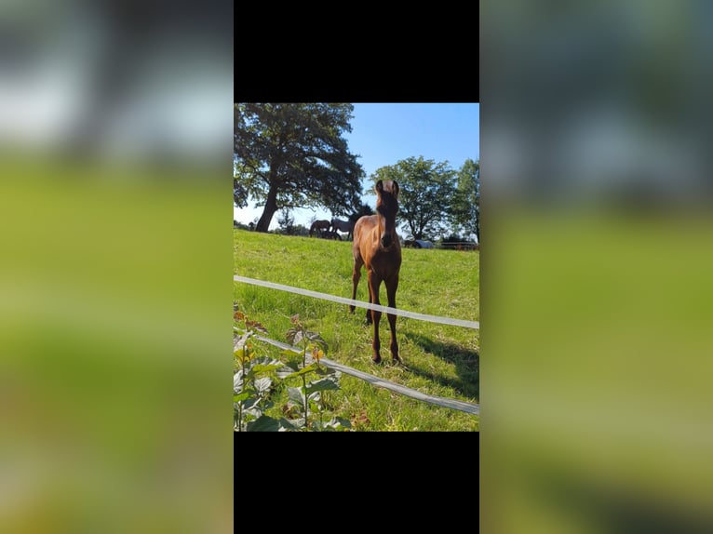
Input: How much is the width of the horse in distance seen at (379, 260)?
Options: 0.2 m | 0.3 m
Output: 0.3 m
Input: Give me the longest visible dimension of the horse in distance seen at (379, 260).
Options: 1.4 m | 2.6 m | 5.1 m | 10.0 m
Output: 1.4 m
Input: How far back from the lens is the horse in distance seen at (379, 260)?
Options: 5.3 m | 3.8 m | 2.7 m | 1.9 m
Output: 3.8 m
